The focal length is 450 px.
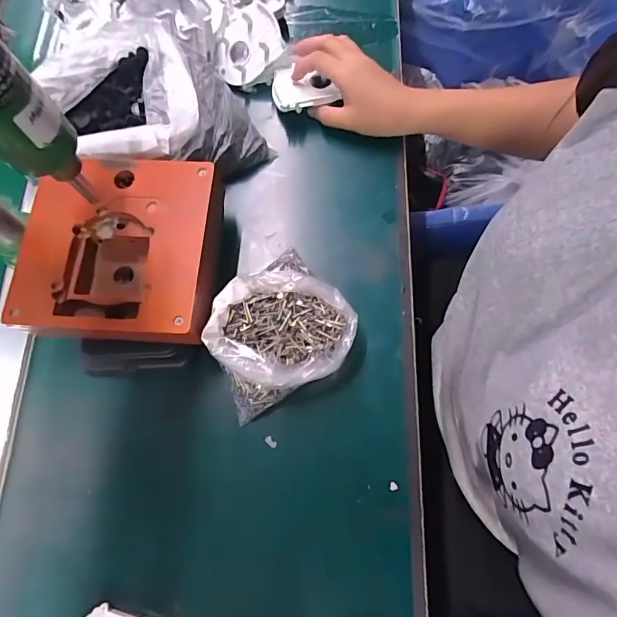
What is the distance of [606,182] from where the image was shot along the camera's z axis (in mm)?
249

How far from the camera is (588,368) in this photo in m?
0.248

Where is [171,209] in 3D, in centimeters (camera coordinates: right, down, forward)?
(-11.5, -8.4, 38.2)

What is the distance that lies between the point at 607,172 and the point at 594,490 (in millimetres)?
170

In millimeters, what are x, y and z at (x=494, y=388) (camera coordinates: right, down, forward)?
(133, 57, 324)

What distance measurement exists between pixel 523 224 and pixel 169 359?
298mm

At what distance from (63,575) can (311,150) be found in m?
0.437

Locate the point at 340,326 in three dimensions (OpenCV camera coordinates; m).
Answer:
(0.027, 0.015, 0.381)

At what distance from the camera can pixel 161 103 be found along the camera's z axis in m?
0.437

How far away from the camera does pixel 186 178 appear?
1.264 feet

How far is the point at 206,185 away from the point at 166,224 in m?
0.047

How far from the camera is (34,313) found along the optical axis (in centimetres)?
36.0

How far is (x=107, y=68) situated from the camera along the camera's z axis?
1.526 feet

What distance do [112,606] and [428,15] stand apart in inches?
32.95

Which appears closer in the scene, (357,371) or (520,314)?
(520,314)

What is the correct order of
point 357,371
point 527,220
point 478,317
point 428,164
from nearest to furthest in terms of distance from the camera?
1. point 527,220
2. point 478,317
3. point 357,371
4. point 428,164

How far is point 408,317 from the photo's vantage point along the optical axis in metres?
0.410

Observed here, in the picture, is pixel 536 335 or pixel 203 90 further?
pixel 203 90

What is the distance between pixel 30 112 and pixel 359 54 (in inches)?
12.29

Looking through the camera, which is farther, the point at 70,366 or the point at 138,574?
the point at 70,366

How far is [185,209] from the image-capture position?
0.382m

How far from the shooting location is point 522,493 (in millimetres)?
257

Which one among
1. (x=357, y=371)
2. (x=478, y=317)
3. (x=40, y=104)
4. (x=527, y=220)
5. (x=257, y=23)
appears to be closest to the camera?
(x=40, y=104)
